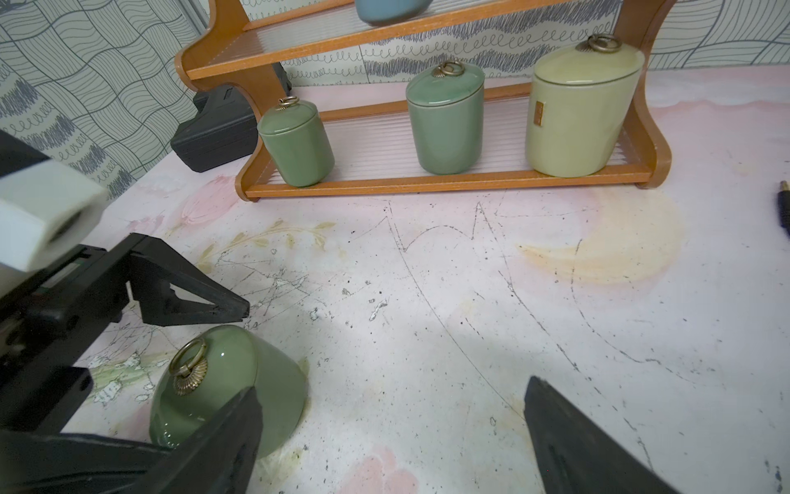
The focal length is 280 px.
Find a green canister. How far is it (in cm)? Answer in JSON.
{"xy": [445, 89], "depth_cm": 26.3}
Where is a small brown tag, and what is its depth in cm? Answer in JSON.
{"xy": [539, 103], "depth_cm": 24.7}
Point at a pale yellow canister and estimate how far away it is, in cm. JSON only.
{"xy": [585, 79], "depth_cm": 21.6}
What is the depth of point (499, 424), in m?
0.194
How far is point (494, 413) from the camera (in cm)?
19.9
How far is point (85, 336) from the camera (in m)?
0.165
